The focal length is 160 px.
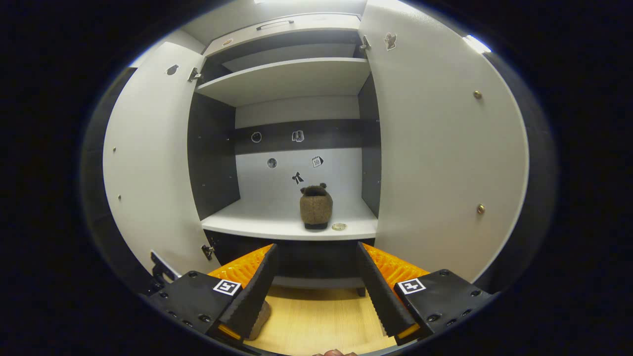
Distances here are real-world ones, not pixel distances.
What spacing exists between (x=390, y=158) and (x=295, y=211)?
33.9 centimetres

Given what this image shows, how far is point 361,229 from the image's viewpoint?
13.52 inches

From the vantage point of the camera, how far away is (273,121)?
562 mm

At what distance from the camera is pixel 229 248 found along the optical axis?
458 millimetres

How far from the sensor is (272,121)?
1.846 ft

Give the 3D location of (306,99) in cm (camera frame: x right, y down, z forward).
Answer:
(-4.0, -36.7, 53.9)

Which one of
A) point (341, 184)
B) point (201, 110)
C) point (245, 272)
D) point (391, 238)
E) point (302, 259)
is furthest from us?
point (341, 184)

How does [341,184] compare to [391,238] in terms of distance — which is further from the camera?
[341,184]

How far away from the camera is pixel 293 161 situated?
590 millimetres

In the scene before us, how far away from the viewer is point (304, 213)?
328mm

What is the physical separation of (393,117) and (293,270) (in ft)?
1.785

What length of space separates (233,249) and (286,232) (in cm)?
32.4

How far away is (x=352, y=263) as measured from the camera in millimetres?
457

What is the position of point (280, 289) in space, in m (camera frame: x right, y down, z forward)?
(-0.139, 0.460, 0.449)

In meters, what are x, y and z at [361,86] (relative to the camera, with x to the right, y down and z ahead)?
(0.150, -0.365, 0.425)

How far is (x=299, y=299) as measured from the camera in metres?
0.402

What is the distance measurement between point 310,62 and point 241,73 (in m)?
0.181

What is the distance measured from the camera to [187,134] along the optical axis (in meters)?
0.305

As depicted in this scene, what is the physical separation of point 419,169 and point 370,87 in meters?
0.329

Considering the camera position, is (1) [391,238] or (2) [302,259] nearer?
(1) [391,238]

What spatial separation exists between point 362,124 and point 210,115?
536 millimetres

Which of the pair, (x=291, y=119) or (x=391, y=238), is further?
(x=291, y=119)

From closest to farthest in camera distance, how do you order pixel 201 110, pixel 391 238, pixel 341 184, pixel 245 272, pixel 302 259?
pixel 245 272 < pixel 391 238 < pixel 201 110 < pixel 302 259 < pixel 341 184
